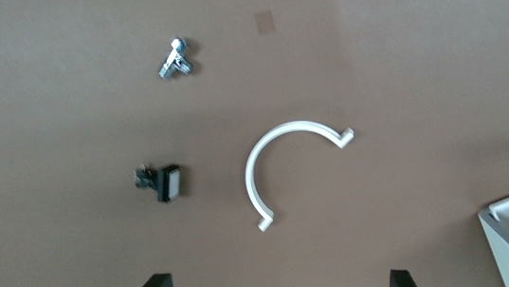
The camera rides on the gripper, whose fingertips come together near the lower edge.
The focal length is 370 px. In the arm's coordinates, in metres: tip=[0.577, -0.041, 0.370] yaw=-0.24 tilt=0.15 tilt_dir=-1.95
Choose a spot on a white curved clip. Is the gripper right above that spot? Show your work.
White curved clip: pixel (252, 166)
Going straight down, the gripper lands at: (304, 122)
Error right in the picture ≈ -0.076 m
Error up in the picture ≈ -0.063 m
Picture right, in the arm's axes = (cos(yaw), sin(yaw)) = (cos(-0.24), sin(-0.24)) = (0.971, -0.238)
Picture up, in the arm's axes = (-sin(yaw), cos(yaw)) = (0.238, 0.971)
Move = error right × picture right + error up × picture up = -0.076 × (0.971, -0.238) + (-0.063) × (0.238, 0.971) = (-0.089, -0.043) m
Target = tip + move = (0.577, -0.041) + (-0.089, -0.043) = (0.488, -0.084) m
Distance to move = √((-0.089)² + (-0.043)²) = 0.099 m
Lined up (within 0.02 m)? 0.099 ≥ 0.02, so no
